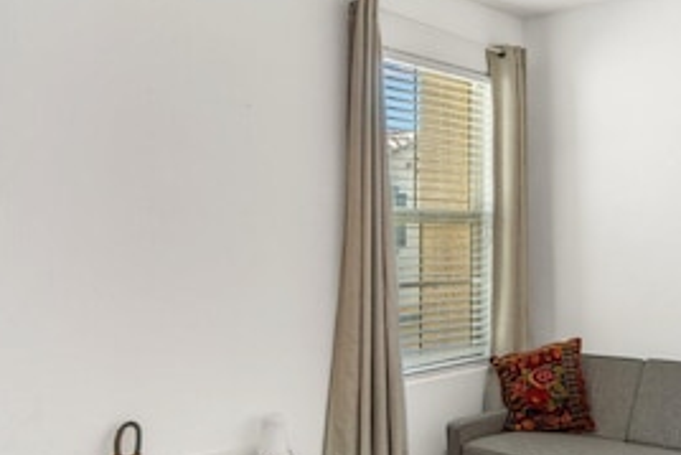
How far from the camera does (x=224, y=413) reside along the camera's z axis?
11.1ft

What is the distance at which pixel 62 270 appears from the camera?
2963 mm

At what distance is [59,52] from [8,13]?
168 millimetres

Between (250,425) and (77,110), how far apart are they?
1.33 meters

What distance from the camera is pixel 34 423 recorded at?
9.46ft

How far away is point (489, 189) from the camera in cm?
463

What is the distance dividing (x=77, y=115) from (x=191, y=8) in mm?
616

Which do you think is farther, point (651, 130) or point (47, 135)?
point (651, 130)

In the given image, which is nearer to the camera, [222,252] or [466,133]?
[222,252]

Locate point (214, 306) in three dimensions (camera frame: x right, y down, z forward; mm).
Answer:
(-456, 311, 3362)

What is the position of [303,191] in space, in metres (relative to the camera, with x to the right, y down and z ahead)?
(-0.13, -0.14, 3.67)

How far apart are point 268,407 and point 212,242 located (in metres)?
0.72

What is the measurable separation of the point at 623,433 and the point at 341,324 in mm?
1481

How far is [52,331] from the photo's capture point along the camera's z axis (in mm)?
2931

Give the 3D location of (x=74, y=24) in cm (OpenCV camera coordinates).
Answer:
(-81, -63, 304)

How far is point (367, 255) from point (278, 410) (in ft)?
2.48

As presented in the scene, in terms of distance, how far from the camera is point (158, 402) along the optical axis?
319 cm

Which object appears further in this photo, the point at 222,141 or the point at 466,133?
the point at 466,133

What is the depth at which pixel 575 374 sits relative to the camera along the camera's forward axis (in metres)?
4.08

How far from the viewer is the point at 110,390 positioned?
120 inches

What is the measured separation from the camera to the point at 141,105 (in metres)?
3.18
